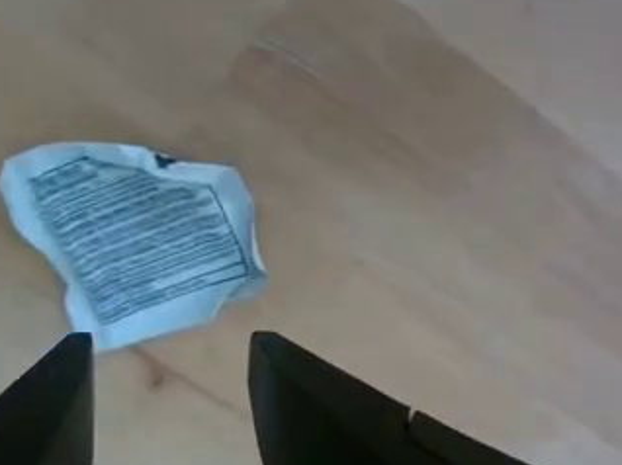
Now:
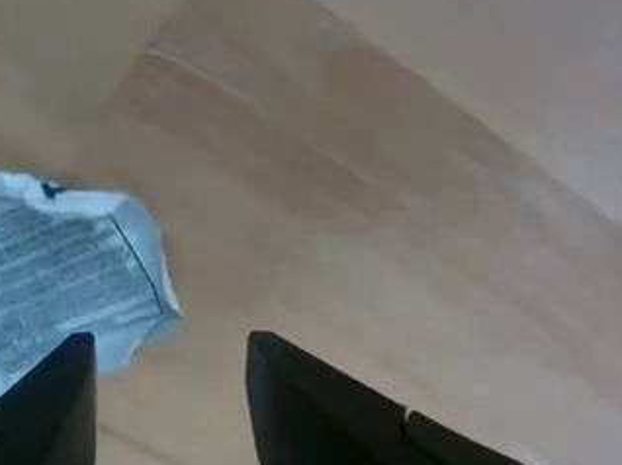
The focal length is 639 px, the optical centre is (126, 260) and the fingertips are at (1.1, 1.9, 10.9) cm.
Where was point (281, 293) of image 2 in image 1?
[352, 256]
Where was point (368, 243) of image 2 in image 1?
[430, 216]
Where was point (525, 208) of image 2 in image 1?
[573, 190]
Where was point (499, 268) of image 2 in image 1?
[546, 241]
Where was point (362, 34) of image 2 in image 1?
[444, 36]
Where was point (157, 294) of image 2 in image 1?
[244, 256]
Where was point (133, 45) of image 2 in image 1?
[241, 38]
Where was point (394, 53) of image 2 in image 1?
[470, 53]
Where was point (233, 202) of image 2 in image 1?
[318, 175]
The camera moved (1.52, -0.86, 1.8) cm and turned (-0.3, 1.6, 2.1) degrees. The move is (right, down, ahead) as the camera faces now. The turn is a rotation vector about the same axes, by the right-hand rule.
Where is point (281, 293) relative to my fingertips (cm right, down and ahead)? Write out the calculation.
In image 1: (352, 256)
Lens distortion: small
Without the rotation = (352, 256) rotated by (0.3, -1.6, -2.1) degrees = (332, 245)
Shift in x = 332 − 281 = 51 px
Pixels from centre = 332 − 126 = 206 px
Depth = (focal length × move right − pixels from centre × move ahead) ÷ shift = (639 × 1.52 − 206 × 1.8) ÷ 51 = (971.28 − 370.8) ÷ 51 = 600.48 ÷ 51 = 11.8 cm
Right of the camera = (x − centre x) × depth ÷ focal length = (281 − 126) × 11.8 ÷ 639 = 2.9 cm
Down from the camera = (y − centre y) × depth ÷ focal length = (293 − 260) × 11.8 ÷ 639 = 0.6 cm
From the fingertips = (right, down, depth) − fingertips = (2.9, 0.6, 11.8) − (1.1, 1.9, 10.9) = (1.8, -1.3, 0.9) cm
Between the fingers? maybe
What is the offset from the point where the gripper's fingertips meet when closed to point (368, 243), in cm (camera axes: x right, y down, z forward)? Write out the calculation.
In image 1: (430, 216)
Lens distortion: small
Without the rotation = (430, 216) rotated by (0.3, -1.6, -2.1) degrees = (407, 203)
Shift in y = 203 − 243 = -40 px
Pixels from centre = 203 − 260 = -57 px
Depth = (focal length × move down − pixels from centre × move ahead) ÷ shift = (639 × (-0.86) − (-57) × 1.8) ÷ (-40) = (-549.54 − (-102.6)) ÷ (-40) = -446.94 ÷ (-40) = 11.2 cm
Right of the camera = (x − centre x) × depth ÷ focal length = (368 − 126) × 11.2 ÷ 639 = 4.2 cm
Down from the camera = (y − centre y) × depth ÷ focal length = (243 − 260) × 11.2 ÷ 639 = -0.3 cm
From the fingertips = (right, down, depth) − fingertips = (4.2, -0.3, 11.2) − (1.1, 1.9, 10.9) = (3.1, -2.2, 0.3) cm
Between the fingers? no
